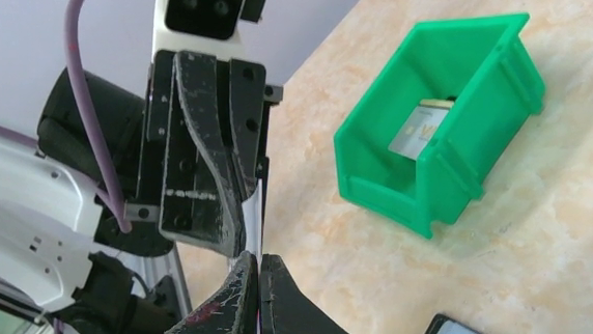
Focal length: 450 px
Roughly how long would you say the green bin at column 460, row 62 is?
[A] 32.2 centimeters
[B] 18.8 centimeters

[B]

20 centimeters of clearance, enough for the green bin at column 460, row 62?
[A] No
[B] Yes

[B]

